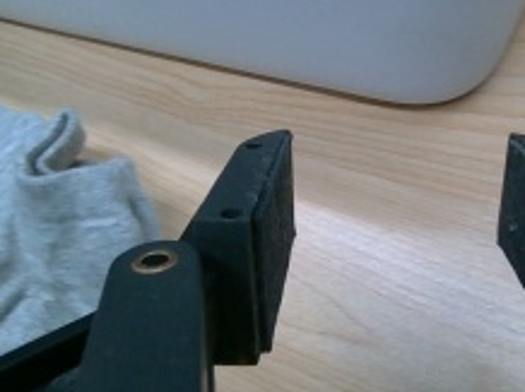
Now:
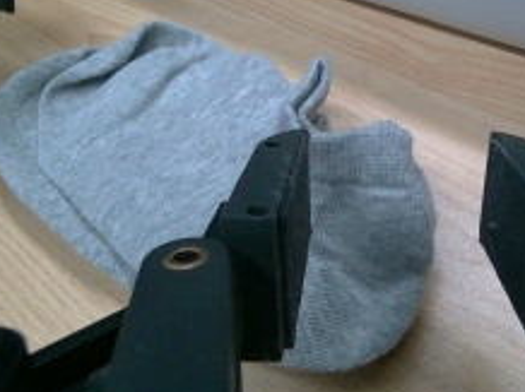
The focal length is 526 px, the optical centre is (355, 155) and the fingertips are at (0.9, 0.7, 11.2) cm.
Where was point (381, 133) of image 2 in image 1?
[91, 170]
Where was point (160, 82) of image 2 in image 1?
out of view
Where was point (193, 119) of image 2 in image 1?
out of view
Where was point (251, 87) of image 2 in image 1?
[18, 143]
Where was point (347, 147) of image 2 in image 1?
[63, 187]
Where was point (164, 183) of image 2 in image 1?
out of view
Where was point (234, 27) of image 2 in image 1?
[27, 88]
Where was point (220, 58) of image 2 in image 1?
out of view
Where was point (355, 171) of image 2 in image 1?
[73, 208]
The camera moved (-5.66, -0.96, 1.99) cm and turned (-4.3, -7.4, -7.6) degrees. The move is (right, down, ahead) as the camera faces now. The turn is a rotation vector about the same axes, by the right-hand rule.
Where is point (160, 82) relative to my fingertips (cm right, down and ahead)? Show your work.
Match in image 1: out of view, so can't triangulate
Depth by eye ≈ 18.8 cm
Right of the camera = (x − centre x) × depth / focal length = (160 − 355) × 18.8 / 526 = -7.0 cm
Down from the camera = (y − centre y) × depth / focal length = (82 − 155) × 18.8 / 526 = -2.6 cm
Offset = (right, down, depth) − fingertips = (-7.0, -2.6, 18.8) − (0.9, 0.7, 11.2) = (-7.9, -3.3, 7.6) cm
Between the fingers? no
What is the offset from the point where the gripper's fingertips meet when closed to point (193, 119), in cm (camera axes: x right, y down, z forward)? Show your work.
Match in image 1: out of view, so can't triangulate
Depth by eye ≈ 17.4 cm
Right of the camera = (x − centre x) × depth / focal length = (193 − 355) × 17.4 / 526 = -5.4 cm
Down from the camera = (y − centre y) × depth / focal length = (119 − 155) × 17.4 / 526 = -1.2 cm
Offset = (right, down, depth) − fingertips = (-5.4, -1.2, 17.4) − (0.9, 0.7, 11.2) = (-6.3, -1.9, 6.2) cm
Between the fingers? no
